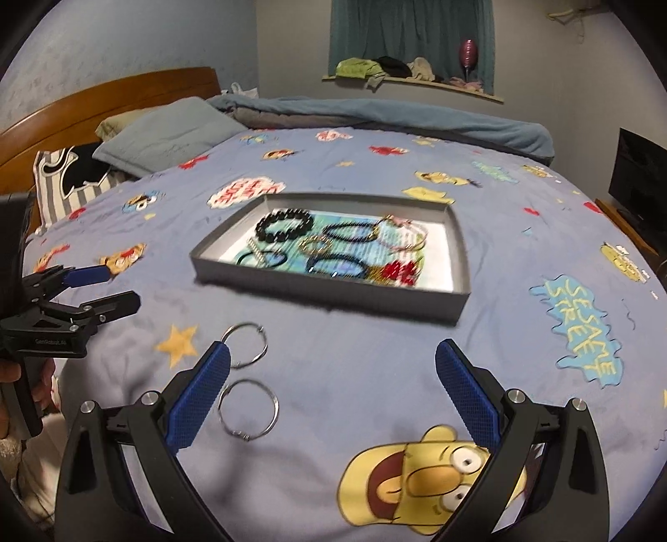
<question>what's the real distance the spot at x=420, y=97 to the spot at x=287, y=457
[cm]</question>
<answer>~244.0 cm.</answer>
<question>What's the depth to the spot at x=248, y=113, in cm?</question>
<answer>~113.3 cm.</answer>
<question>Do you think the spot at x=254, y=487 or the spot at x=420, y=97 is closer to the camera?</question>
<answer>The spot at x=254, y=487.</answer>
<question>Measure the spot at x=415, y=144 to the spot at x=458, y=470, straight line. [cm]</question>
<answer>~97.0 cm.</answer>
